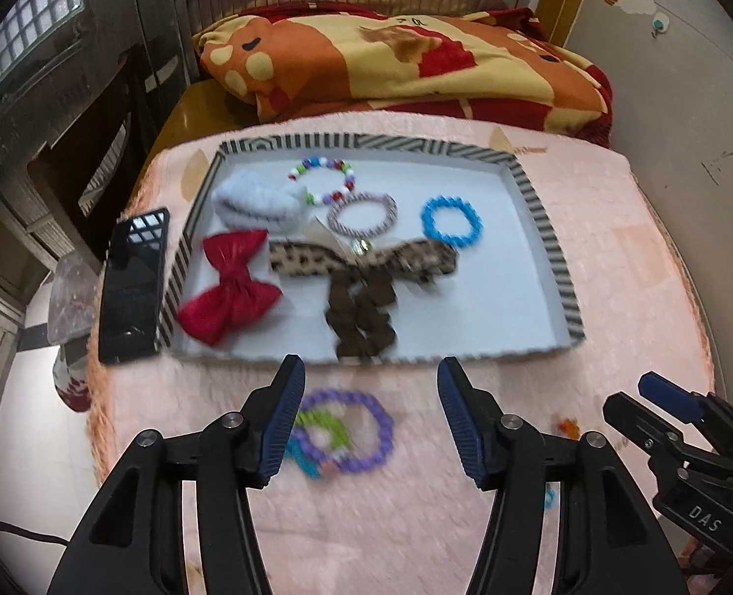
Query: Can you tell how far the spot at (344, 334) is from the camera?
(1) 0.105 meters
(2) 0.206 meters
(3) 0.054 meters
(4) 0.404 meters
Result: (2) 0.206 meters
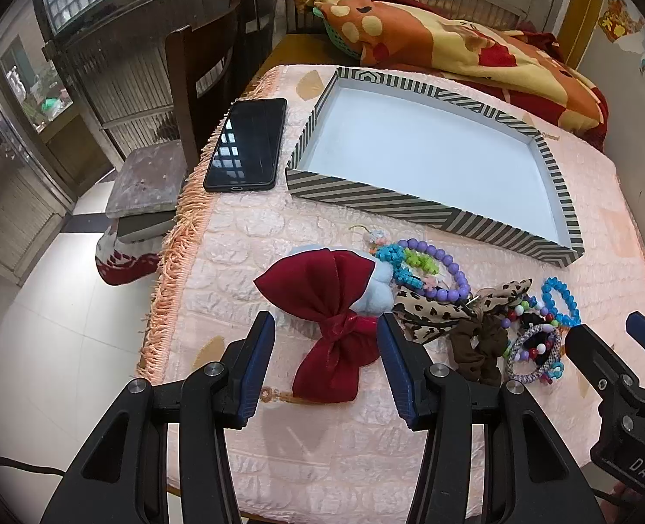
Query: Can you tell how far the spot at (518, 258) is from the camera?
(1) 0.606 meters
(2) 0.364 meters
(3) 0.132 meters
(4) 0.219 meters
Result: (4) 0.219 meters
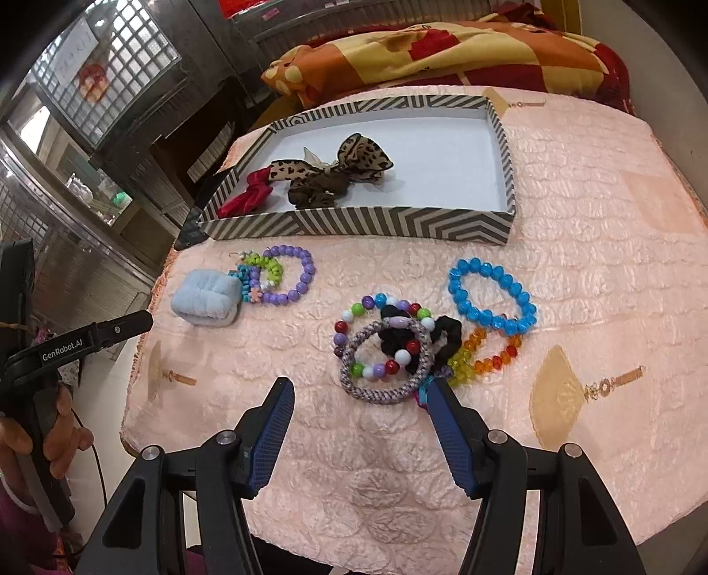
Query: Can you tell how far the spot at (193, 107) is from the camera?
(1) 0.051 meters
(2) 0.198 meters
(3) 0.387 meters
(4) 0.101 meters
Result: (3) 0.387 meters
